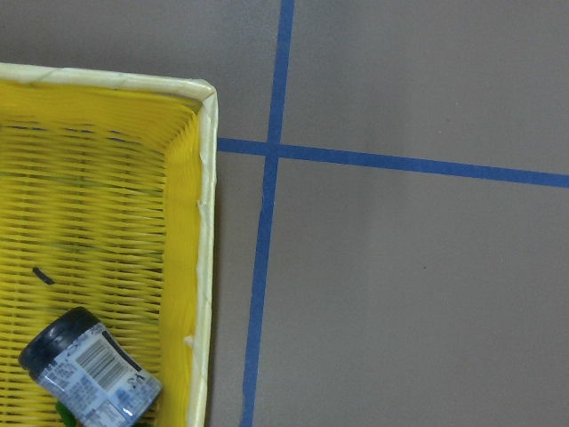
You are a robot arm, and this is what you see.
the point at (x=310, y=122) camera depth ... 31 centimetres
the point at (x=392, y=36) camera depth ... 32 centimetres
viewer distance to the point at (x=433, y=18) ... 32 centimetres
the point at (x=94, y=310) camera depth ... 29 centimetres
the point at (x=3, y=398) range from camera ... 28 centimetres
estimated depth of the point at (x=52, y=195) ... 29 centimetres
